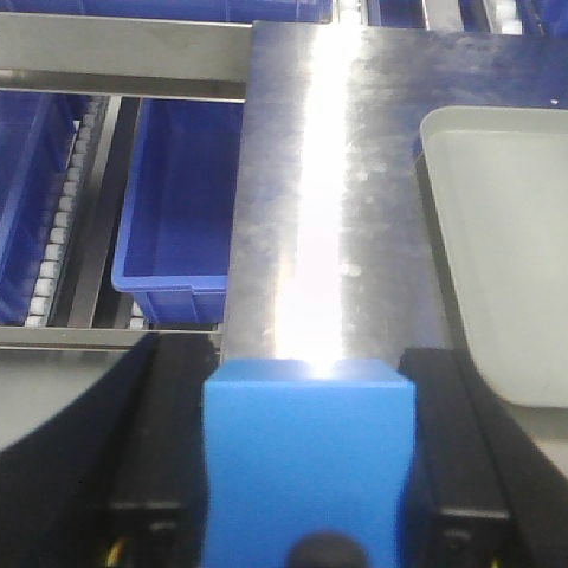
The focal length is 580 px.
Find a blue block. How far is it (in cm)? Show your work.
Position in the image: (310, 446)
Edges: (307, 532), (309, 366)
Size in the image = √((309 − 307)² + (532 − 366)²) = 166 px
Real size ≈ 2.6 cm
Distance = focal length × real size / size in the image = 580 × 2.6 / 166 = 9.1 cm
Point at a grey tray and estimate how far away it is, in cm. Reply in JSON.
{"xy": [560, 201], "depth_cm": 39.7}
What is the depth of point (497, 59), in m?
0.518
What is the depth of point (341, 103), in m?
0.470
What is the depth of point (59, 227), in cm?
110.1
